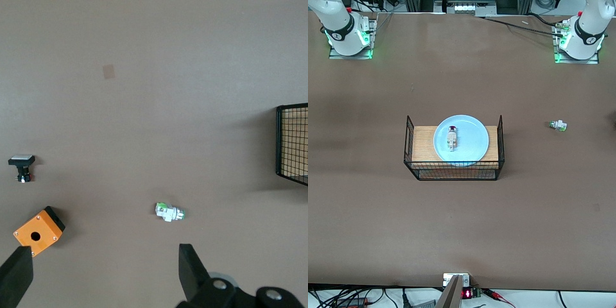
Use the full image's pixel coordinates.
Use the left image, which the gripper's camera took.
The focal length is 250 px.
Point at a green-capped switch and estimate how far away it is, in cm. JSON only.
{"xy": [169, 211], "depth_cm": 55.2}
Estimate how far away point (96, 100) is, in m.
0.559
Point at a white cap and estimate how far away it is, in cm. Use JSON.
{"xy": [22, 168], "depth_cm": 56.4}
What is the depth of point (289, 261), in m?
0.597
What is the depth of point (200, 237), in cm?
59.7
